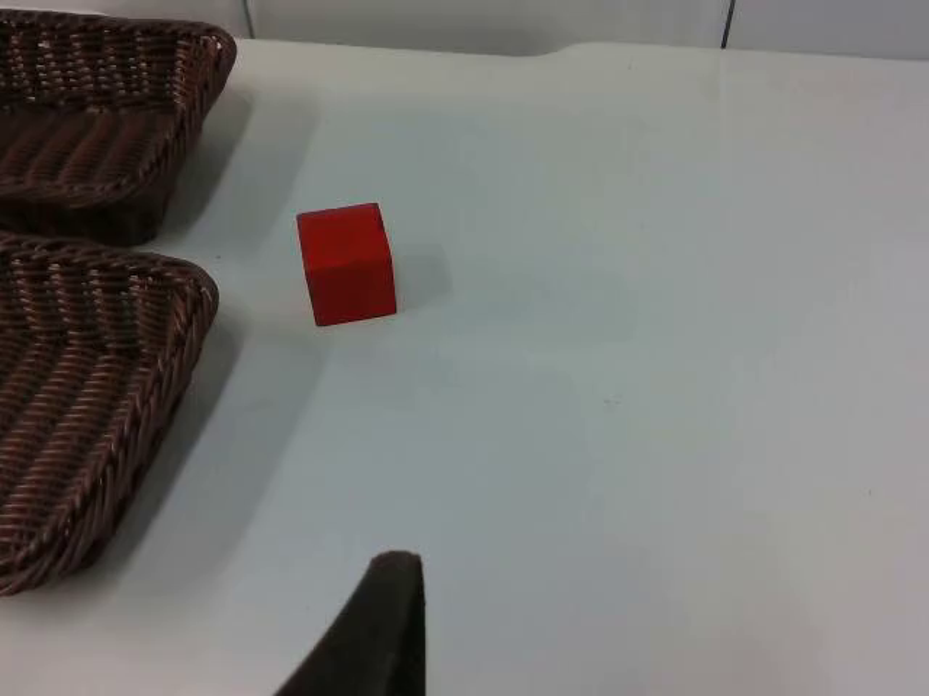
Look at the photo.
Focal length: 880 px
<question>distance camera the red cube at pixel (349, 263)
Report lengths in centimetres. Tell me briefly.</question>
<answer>49.5 centimetres.</answer>
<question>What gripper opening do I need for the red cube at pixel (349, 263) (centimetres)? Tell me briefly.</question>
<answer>Roughly 4.9 centimetres.</answer>
